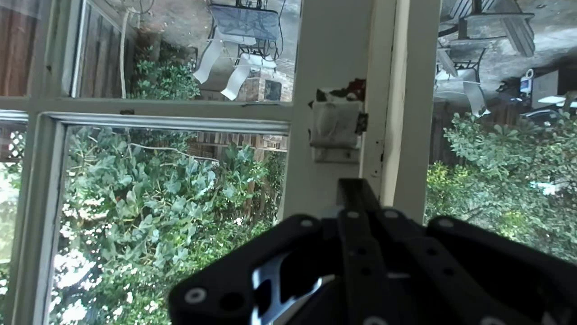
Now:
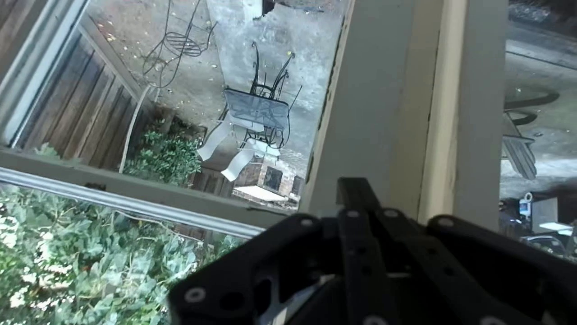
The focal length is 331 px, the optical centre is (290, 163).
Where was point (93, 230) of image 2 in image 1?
[118, 164]
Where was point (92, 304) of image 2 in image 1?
[135, 225]
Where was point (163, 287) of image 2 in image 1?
[193, 203]
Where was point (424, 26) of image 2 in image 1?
out of view
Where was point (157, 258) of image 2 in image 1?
[182, 180]
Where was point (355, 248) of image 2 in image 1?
on the gripper
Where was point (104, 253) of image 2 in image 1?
[134, 182]
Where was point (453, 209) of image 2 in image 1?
[403, 111]
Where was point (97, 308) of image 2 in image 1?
[141, 227]
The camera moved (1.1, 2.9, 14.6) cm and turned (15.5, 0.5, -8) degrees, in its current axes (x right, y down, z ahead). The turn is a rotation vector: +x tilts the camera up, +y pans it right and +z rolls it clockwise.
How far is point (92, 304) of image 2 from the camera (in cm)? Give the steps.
Match in image 1: (135, 225)
Lens distortion: small
With the camera's turn undone = (135, 225) rotated by (-15.5, -0.5, 8) degrees = (104, 300)
Shift in x = 104 − 92 = 12 px
Pixels from centre = 104 − 290 = -186 px
Depth = (focal length × move right − pixels from centre × move ahead) / shift = (331 × 1.1 − (-186) × 14.6) / 12 = (364.1 − (-2715.6)) / 12 = 3079.7 / 12 = 256.6 cm
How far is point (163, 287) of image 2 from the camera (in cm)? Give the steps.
Match in image 1: (193, 203)
Lens distortion: small
With the camera's turn undone = (193, 203) rotated by (-15.5, -0.5, 8) degrees = (172, 284)
Shift in x = 172 − 163 = 9 px, too small to triangulate
Depth ≈ 267.0 cm
